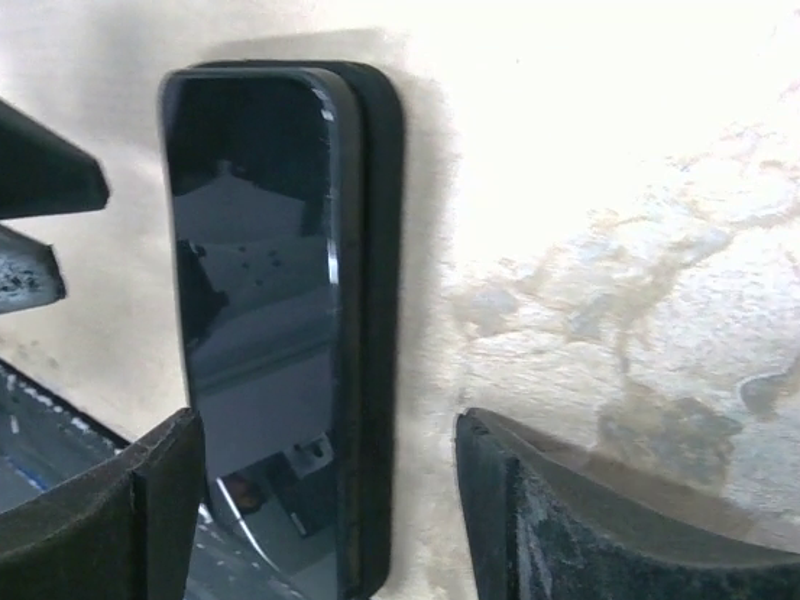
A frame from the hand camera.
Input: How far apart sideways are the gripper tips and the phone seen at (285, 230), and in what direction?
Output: Compared with the fingertips, the phone sits off to the side by 10 millimetres left.
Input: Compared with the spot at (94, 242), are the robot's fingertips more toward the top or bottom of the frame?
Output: The robot's fingertips are nearer the bottom of the frame than the spot at (94, 242).
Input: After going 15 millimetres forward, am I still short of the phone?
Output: Yes.
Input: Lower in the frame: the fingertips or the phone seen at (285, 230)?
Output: In the frame, the fingertips appear lower than the phone seen at (285, 230).
